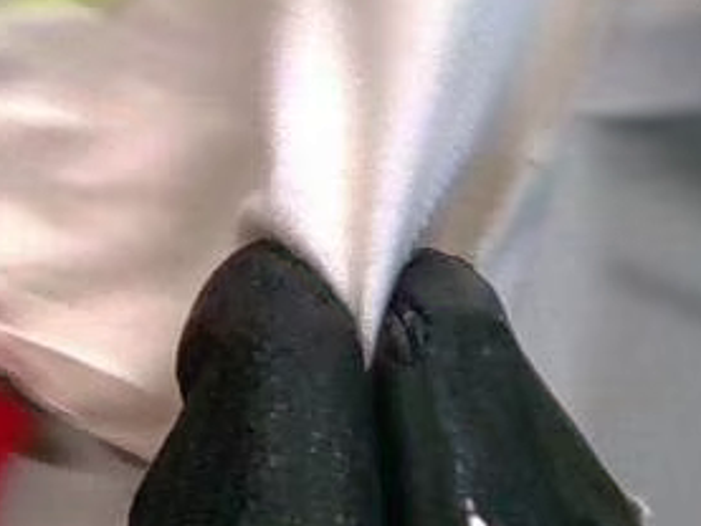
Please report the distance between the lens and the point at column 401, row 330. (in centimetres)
7.6 centimetres

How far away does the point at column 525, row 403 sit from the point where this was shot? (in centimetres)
7.0 centimetres

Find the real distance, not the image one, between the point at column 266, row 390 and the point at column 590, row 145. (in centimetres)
29.3 centimetres

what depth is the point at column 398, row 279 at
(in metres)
0.081 metres

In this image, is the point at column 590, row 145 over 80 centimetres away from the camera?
no

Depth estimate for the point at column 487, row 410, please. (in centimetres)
6.9 centimetres

